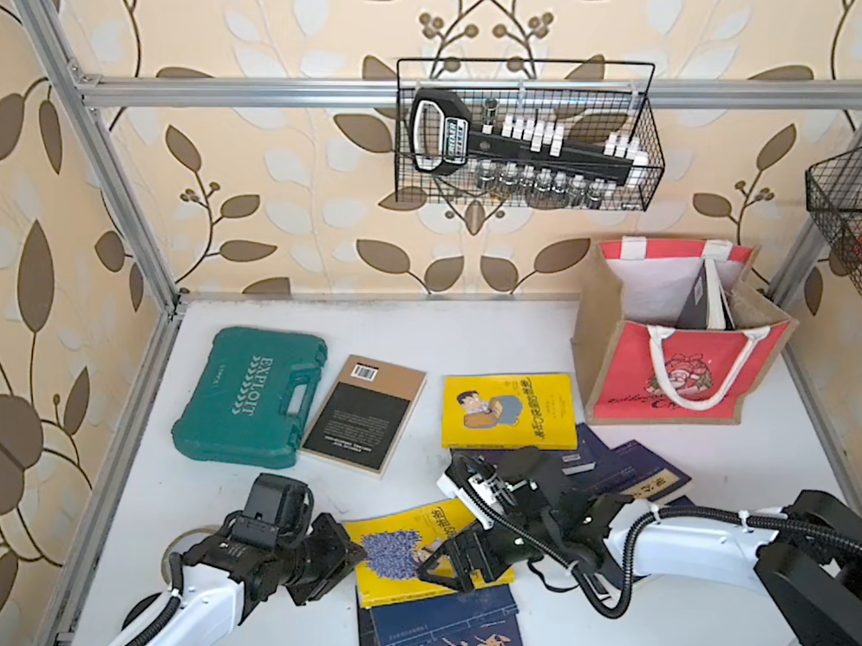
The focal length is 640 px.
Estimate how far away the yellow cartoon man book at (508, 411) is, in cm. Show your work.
Actual size ~ 21.2 cm
Opposite edges: (441, 411), (574, 411)
Apparent size = 574 - 441 = 133 px
Distance = focal length * actual size / apparent size = 640 * 21.2 / 133 = 102.0 cm
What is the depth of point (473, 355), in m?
1.13
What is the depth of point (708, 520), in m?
0.56
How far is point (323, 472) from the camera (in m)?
0.99
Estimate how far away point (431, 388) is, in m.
1.09
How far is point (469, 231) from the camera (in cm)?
114.6
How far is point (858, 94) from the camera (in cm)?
91.5
